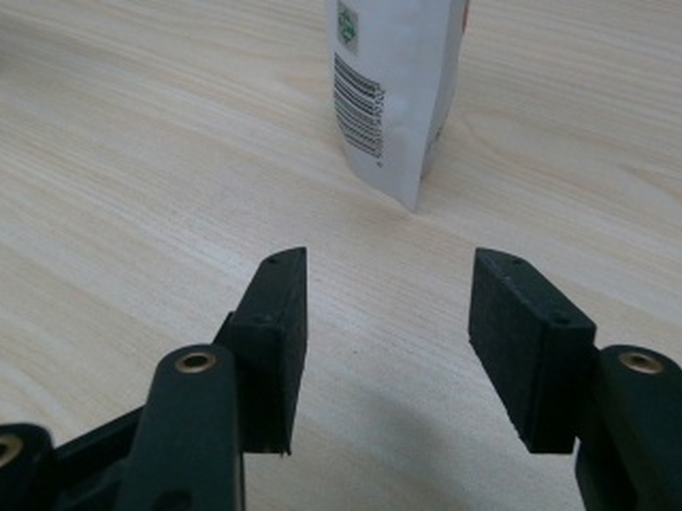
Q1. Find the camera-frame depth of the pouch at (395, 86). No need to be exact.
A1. The depth is 14 cm.

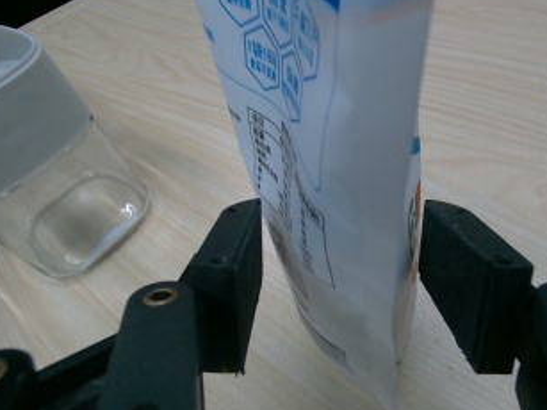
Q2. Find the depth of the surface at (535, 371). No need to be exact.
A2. The depth is 6 cm.

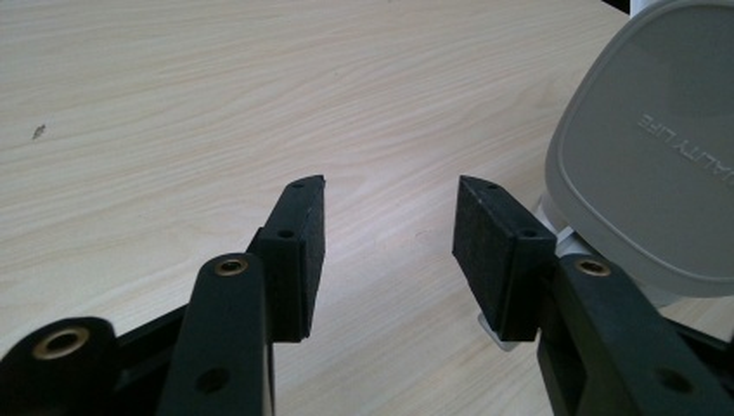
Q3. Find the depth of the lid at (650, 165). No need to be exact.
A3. The depth is 12 cm.

